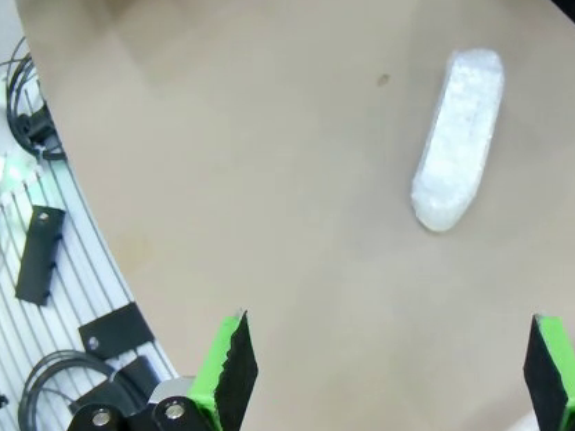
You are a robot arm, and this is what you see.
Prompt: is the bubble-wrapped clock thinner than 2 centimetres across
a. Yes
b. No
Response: b

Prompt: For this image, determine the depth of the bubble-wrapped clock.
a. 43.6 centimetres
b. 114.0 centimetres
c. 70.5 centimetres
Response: a

